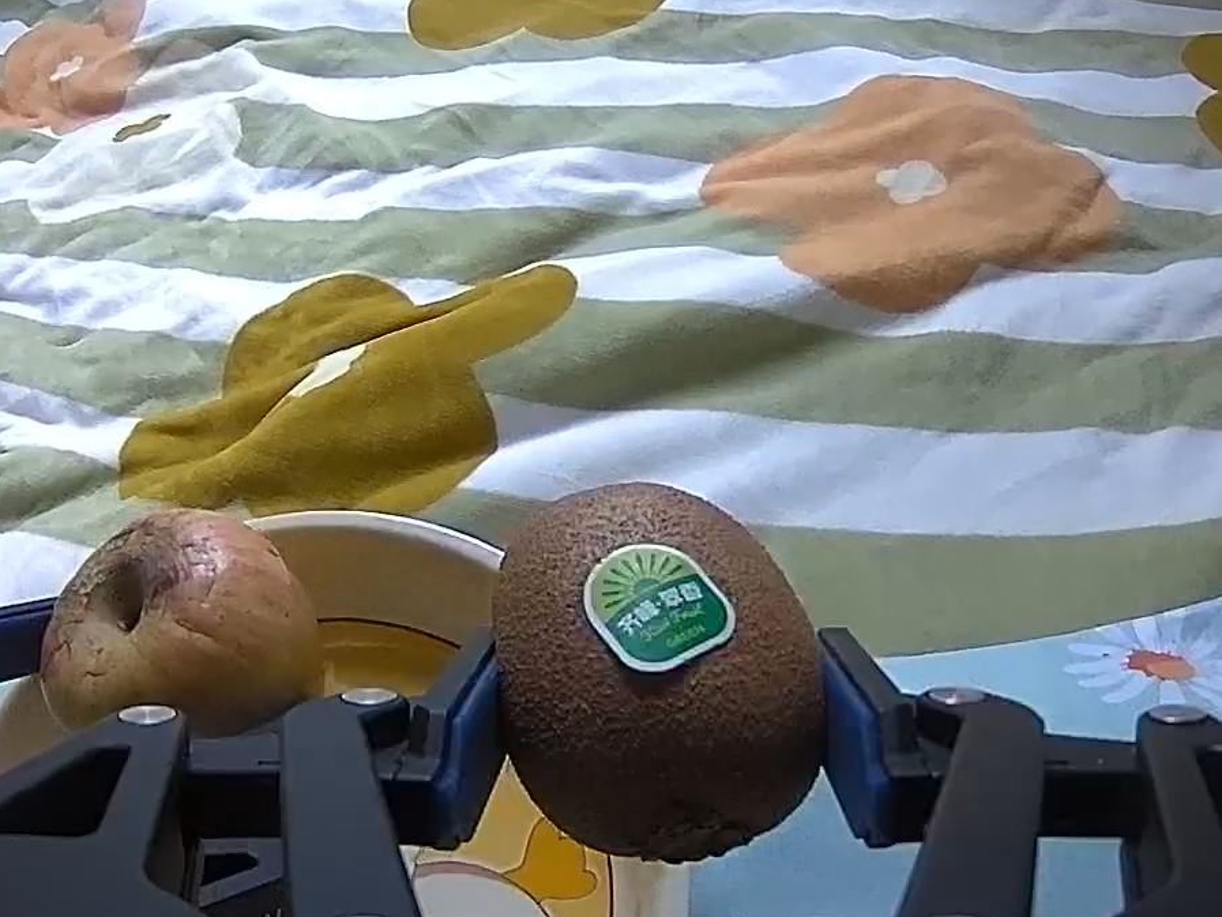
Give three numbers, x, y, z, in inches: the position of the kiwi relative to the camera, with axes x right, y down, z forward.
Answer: [0.1, 1.6, 4.6]
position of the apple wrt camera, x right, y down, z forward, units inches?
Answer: [-4.1, 1.8, 8.0]
